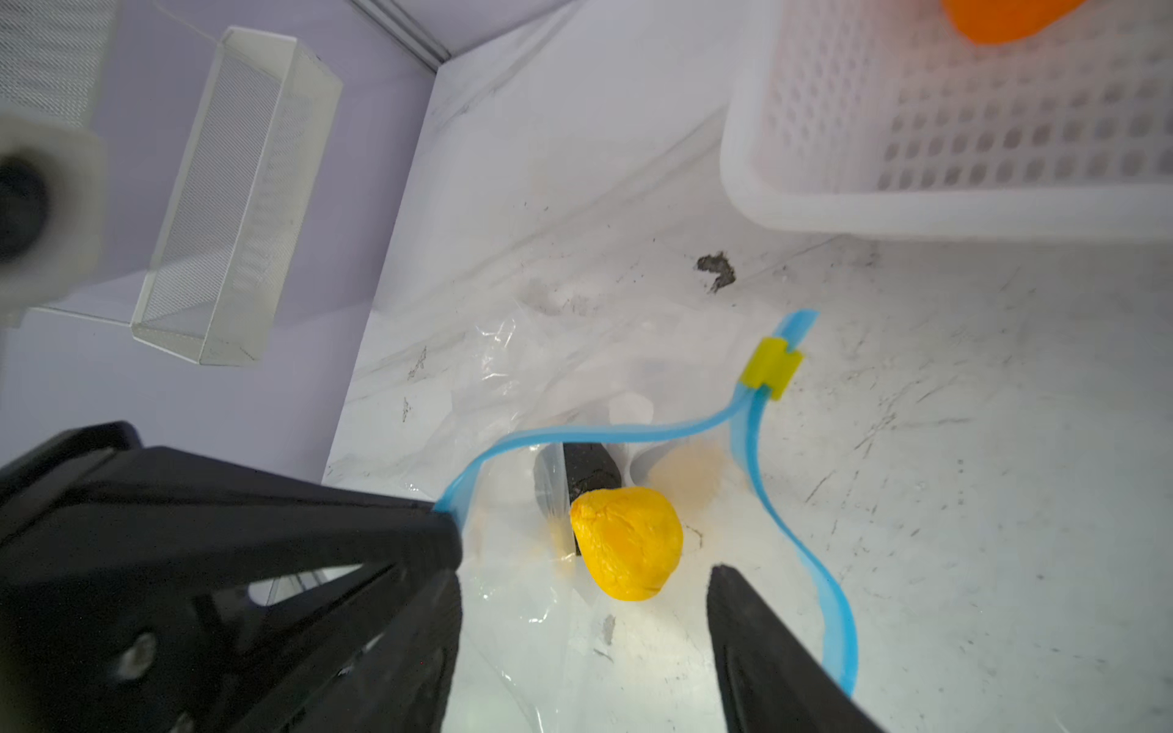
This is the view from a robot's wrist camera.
[INFO] true width of the yellow fruit at (625,523): 5 cm
